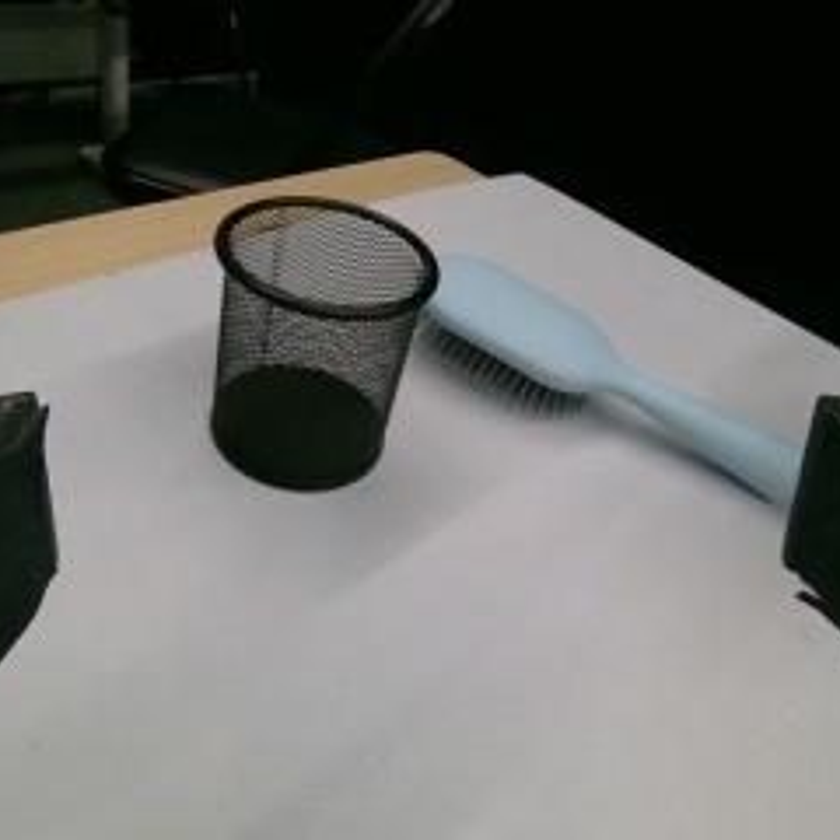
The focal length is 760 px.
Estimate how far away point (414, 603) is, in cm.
30.5
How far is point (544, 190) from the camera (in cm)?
64.8
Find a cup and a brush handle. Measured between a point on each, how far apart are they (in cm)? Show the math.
Cup: at (330, 271), depth ~ 35.2 cm
Brush handle: at (743, 449), depth ~ 38.2 cm
Gap in the image plane ~ 22.3 cm
Depth gap = 38.2 - 35.2 = 3.0 cm
Distance = sqrt(gap in the image plane**2 + depth gap**2) = sqrt(22.3**2 + 3.0**2) = 22.5 cm
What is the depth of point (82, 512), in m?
0.31
